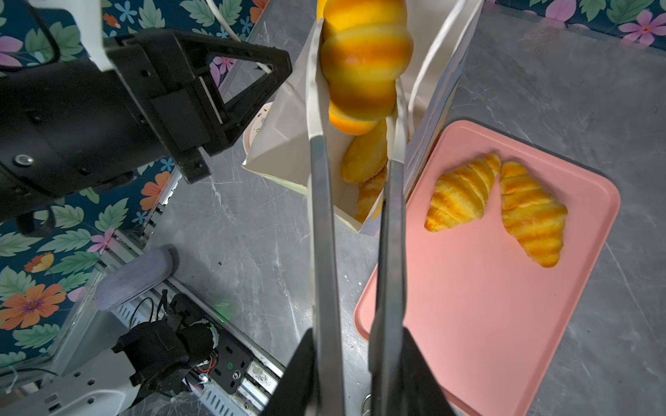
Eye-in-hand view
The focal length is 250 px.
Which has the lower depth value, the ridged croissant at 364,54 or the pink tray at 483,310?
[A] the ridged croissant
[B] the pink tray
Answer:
A
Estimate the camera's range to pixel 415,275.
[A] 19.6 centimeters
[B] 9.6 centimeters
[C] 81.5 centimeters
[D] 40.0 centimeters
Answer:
D
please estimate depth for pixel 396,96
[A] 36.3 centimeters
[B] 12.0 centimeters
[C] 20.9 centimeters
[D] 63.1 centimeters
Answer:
B
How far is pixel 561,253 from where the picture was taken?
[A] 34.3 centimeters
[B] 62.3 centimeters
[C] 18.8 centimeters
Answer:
A
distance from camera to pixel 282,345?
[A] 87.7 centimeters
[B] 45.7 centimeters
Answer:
B
